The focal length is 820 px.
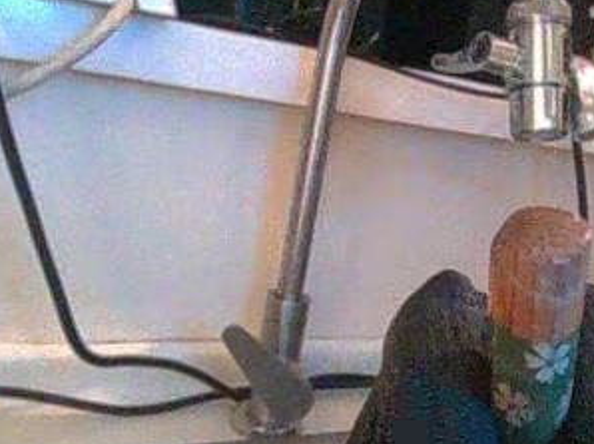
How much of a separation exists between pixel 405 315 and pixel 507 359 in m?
0.021

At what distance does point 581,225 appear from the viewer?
2.51 inches

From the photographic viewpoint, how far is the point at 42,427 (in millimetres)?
478

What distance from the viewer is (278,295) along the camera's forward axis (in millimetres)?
488

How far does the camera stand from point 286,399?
46.4 cm

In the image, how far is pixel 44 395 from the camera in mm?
483

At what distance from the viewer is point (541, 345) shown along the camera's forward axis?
0.064 meters

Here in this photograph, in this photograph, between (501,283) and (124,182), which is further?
(124,182)

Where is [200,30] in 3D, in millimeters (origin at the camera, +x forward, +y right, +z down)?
(470, -52, -106)

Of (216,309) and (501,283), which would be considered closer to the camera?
(501,283)

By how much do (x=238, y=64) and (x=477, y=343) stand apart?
1.386 ft

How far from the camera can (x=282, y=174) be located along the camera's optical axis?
52.9cm

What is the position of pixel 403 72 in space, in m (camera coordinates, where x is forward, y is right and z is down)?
(0.516, 0.069, -0.095)

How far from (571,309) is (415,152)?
0.507m

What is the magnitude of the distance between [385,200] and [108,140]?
0.187m

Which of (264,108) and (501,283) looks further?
(264,108)

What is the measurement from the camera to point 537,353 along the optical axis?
0.210ft

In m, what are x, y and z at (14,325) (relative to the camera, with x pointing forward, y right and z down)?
(0.493, -0.159, 0.061)

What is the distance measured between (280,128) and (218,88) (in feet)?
0.180

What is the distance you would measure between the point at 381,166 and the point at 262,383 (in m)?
0.178

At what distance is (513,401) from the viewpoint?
0.067 metres
